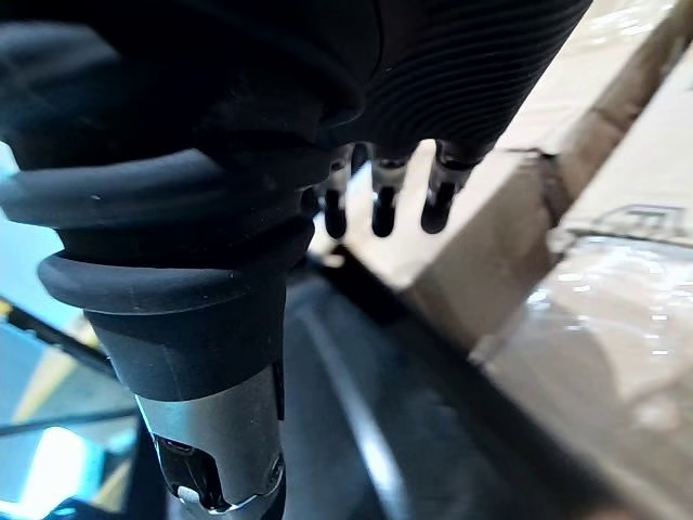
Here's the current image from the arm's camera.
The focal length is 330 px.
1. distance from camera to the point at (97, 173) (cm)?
4.7
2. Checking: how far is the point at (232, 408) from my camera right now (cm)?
7.0
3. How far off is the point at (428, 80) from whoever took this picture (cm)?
7.1
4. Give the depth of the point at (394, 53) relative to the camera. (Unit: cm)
6.3
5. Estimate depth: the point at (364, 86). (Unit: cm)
6.2
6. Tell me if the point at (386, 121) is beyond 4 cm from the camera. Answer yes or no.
Yes
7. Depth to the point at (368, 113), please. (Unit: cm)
8.0
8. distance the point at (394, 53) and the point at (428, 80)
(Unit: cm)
1.2
